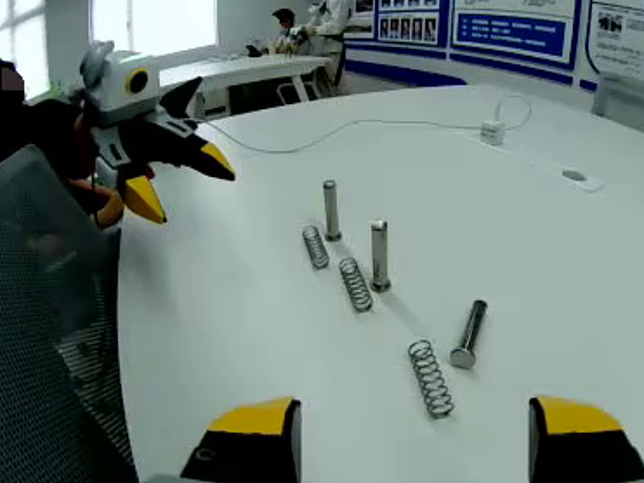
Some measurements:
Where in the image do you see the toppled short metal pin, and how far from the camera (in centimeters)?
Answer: (471, 334), 22.2 centimetres
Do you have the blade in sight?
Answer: No
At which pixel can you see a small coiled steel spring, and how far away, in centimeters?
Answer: (431, 377), 20.5 centimetres
